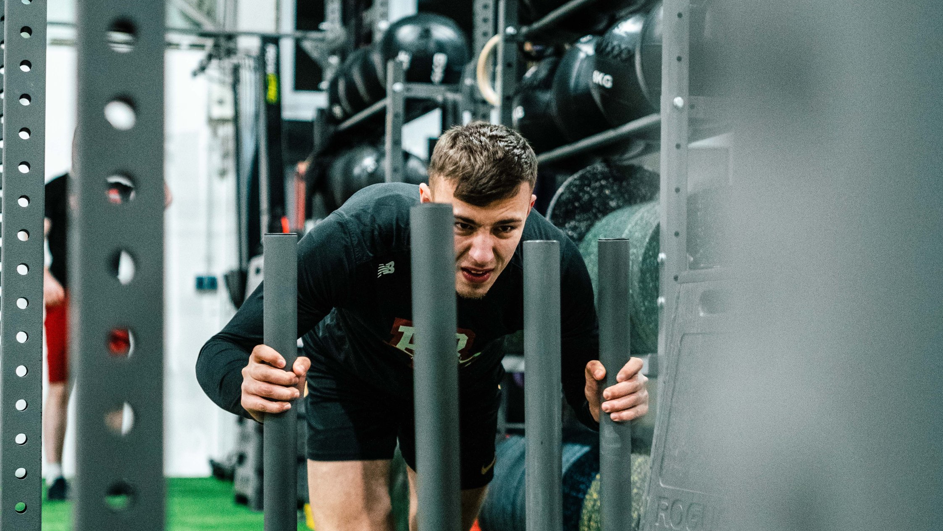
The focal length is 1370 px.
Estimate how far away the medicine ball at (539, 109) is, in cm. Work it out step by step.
Endpoints: (534, 63), (542, 151)
Physical size ≈ 27.2 cm
Size in pixels = √((542 − 534)² + (151 − 63)²) = 88 px
Distance = focal length × physical size / size in pixels = 1370 × 27.2 / 88 = 423.5 cm
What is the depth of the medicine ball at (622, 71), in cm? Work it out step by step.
Endpoints: (627, 16), (625, 123)
Physical size ≈ 28.6 cm
Size in pixels = √((627 − 625)² + (123 − 16)²) = 107 px
Distance = focal length × physical size / size in pixels = 1370 × 28.6 / 107 = 366.2 cm
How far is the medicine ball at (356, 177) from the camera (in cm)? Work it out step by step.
Endpoints: (325, 188), (384, 154)
Physical size ≈ 32.8 cm
Size in pixels = √((384 − 325)² + (188 − 154)²) = 68 px
Distance = focal length × physical size / size in pixels = 1370 × 32.8 / 68 = 660.8 cm
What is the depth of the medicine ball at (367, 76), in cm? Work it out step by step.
Endpoints: (364, 46), (372, 103)
Physical size ≈ 26.3 cm
Size in pixels = √((372 − 364)² + (103 − 46)²) = 58 px
Distance = focal length × physical size / size in pixels = 1370 × 26.3 / 58 = 621.2 cm
